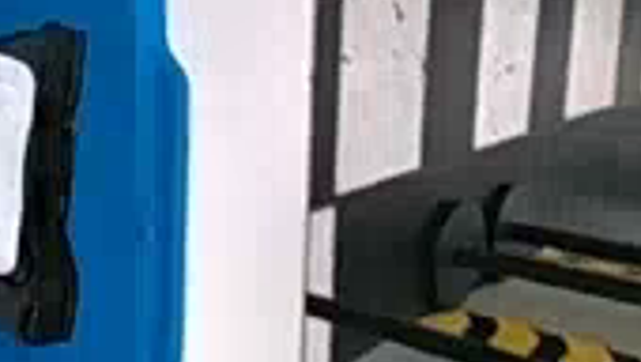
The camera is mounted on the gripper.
The camera depth at the point at (514, 58) is 9 ft.
The camera depth at the point at (503, 345) is 8 ft.
The camera depth at the point at (608, 58) is 11 ft.
